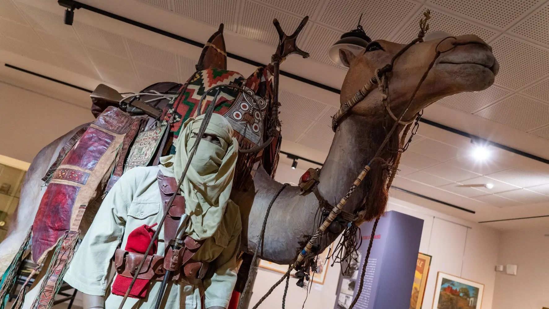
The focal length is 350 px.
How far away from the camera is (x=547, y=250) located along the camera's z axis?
6551 millimetres

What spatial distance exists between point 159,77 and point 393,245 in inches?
151

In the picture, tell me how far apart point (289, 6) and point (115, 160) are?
1866mm

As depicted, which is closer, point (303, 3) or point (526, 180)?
point (303, 3)

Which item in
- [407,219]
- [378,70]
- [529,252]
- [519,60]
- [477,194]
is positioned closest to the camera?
[378,70]

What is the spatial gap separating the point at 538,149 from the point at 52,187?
15.6 feet

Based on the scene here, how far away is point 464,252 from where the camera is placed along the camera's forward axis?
7.39 meters

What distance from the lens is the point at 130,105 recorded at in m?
2.25

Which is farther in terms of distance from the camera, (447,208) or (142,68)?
(447,208)

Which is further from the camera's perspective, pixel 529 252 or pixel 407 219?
pixel 529 252

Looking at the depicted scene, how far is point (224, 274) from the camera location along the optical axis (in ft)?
4.76

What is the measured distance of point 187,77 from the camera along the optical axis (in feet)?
15.1

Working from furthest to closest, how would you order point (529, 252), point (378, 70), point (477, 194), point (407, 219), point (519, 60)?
point (529, 252) → point (477, 194) → point (407, 219) → point (519, 60) → point (378, 70)

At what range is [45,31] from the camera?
429cm

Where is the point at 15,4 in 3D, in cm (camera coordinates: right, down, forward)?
(-284, -165, 385)

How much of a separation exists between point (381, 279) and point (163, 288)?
3.60 meters

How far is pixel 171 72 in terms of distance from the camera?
180 inches

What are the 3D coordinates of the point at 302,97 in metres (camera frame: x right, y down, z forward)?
(0.34, -0.68, 4.23)

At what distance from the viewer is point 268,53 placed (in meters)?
3.61

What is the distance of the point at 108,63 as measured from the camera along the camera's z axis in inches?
186

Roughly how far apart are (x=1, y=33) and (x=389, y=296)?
5998 mm

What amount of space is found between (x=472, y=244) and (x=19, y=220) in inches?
316

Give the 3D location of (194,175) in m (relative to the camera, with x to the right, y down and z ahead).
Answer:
(-0.30, 0.08, 1.30)
